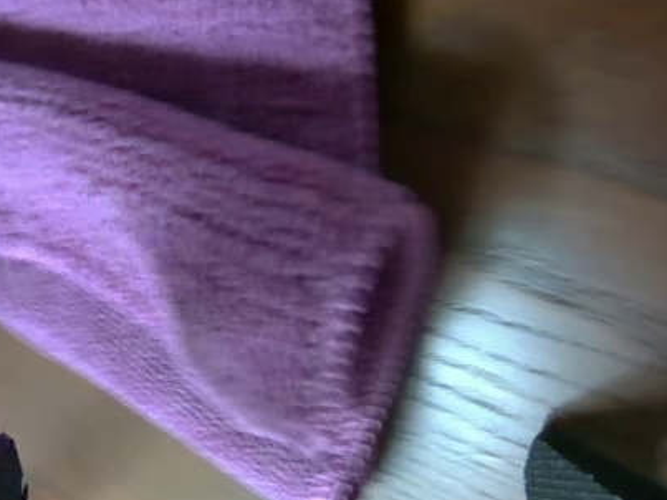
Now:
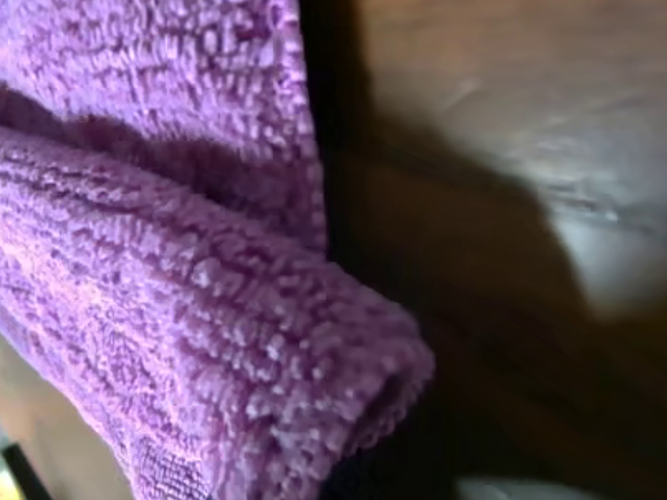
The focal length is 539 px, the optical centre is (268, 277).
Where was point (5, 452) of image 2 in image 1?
out of view
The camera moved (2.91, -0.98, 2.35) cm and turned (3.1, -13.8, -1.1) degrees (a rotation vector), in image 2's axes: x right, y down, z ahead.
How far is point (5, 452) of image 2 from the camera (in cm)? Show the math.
In image 1: out of view, so can't triangulate
Depth by eye: about 65.3 cm
